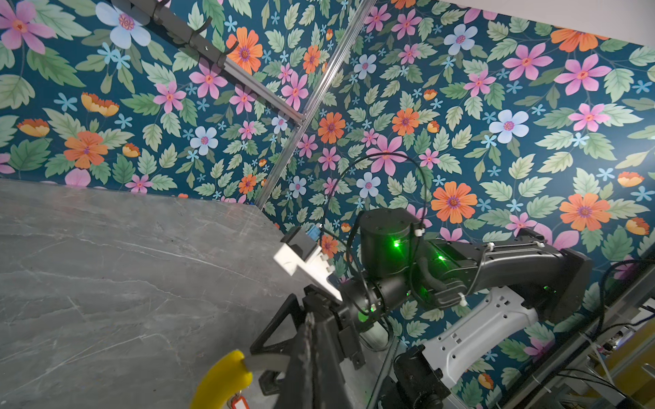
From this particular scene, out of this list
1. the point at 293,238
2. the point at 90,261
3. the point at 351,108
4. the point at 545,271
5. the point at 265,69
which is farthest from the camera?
the point at 351,108

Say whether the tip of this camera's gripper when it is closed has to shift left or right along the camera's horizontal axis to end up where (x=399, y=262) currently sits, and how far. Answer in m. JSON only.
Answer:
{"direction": "right", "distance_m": 0.100}

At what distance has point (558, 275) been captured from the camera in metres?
0.331

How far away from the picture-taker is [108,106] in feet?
1.650

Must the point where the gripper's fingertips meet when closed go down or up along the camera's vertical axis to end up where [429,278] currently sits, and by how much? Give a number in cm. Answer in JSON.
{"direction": "down", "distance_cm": 3.1}

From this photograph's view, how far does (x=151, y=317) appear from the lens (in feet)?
1.210

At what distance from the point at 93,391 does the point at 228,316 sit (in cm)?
20.6

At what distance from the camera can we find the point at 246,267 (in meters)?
0.610

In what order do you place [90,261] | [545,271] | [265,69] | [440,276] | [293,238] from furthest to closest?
[265,69], [90,261], [545,271], [440,276], [293,238]

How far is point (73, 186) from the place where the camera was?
0.513 metres

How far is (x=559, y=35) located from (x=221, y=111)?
94.3 centimetres

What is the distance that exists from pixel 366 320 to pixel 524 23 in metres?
0.879

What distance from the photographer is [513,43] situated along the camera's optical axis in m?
0.645

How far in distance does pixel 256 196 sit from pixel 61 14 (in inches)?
27.91

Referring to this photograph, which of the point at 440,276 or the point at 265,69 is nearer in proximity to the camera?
the point at 440,276

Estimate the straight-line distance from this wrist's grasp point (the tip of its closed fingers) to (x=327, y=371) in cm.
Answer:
2.8

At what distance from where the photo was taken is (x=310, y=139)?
96.1cm

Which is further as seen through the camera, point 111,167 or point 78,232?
point 111,167

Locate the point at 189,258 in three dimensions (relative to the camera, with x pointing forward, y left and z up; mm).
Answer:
(523, 285, -110)

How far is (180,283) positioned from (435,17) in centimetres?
102.6

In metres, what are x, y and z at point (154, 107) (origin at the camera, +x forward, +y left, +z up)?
(0.567, 0.396, 0.230)

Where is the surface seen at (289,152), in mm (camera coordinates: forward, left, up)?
(986, 110, 219)

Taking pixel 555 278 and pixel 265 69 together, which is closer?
pixel 555 278

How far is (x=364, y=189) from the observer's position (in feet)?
2.749

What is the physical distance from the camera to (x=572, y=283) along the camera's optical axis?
0.323 metres

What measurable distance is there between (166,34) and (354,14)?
2.216 ft

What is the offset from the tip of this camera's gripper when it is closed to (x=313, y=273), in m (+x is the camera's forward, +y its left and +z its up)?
(0.170, 0.001, -0.022)
